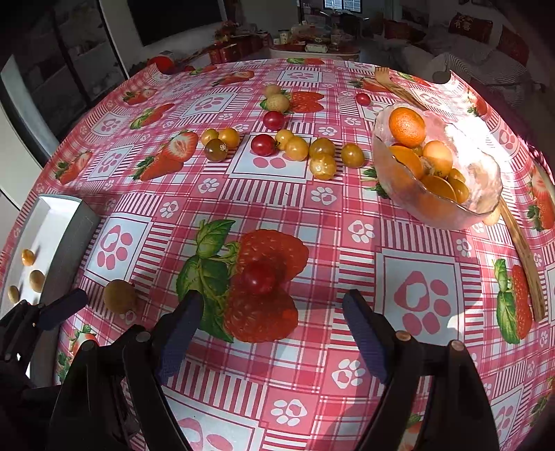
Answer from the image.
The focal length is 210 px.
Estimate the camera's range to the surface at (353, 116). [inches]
~8.5 inches.
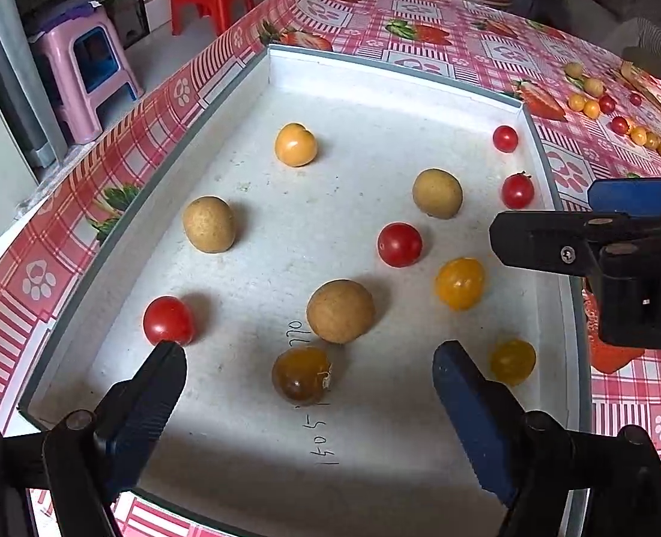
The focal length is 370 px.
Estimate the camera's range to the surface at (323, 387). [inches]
~5.2 inches.
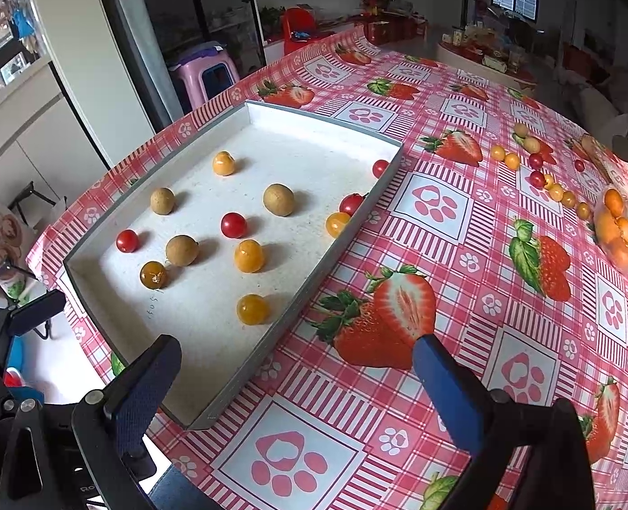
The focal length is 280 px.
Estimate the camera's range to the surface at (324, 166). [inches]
~10.8 inches.
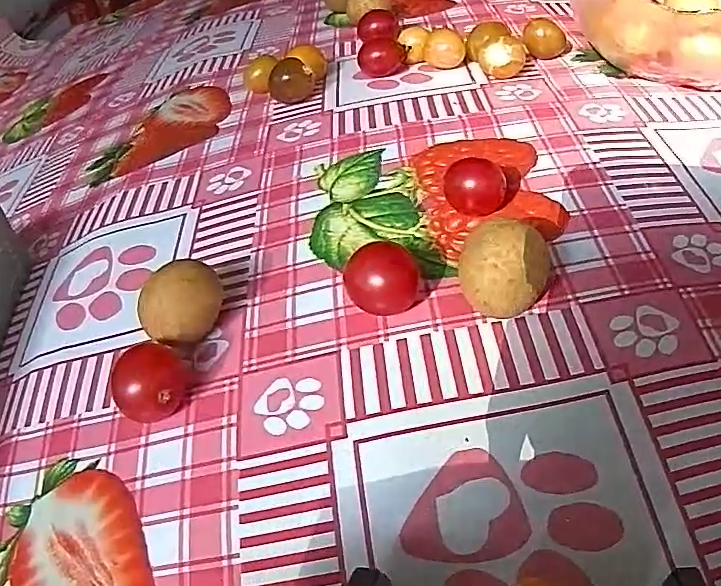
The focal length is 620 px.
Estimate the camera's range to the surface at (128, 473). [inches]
~6.3 inches.
